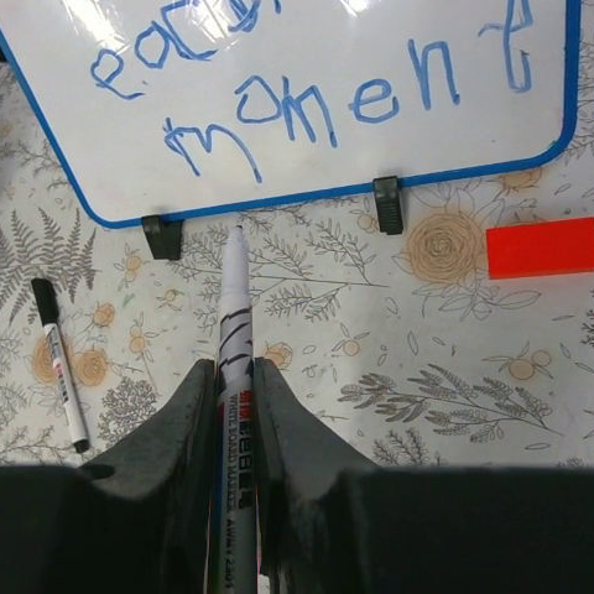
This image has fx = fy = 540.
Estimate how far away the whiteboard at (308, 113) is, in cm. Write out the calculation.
Real size ~ 30.1 cm
Edge pixels: (37, 113), (574, 113)
Apparent size = 574 - 37 = 537 px
Distance = focal length * real size / apparent size = 540 * 30.1 / 537 = 30.3 cm
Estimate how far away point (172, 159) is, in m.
0.332
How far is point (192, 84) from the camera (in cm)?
29.8
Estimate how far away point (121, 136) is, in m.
0.332
